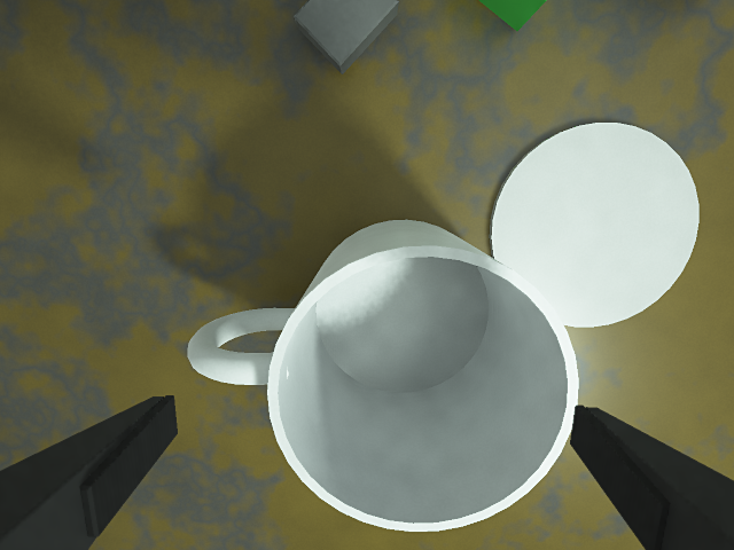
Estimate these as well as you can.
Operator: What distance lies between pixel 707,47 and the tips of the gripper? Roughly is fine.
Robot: 0.21 meters
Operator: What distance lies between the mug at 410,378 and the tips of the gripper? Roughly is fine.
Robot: 0.12 meters
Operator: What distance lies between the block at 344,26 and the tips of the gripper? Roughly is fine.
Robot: 0.15 meters
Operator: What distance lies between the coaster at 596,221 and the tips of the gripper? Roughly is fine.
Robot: 0.15 meters
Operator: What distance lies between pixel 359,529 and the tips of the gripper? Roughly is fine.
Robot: 0.17 meters
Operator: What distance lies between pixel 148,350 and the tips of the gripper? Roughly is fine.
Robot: 0.16 meters
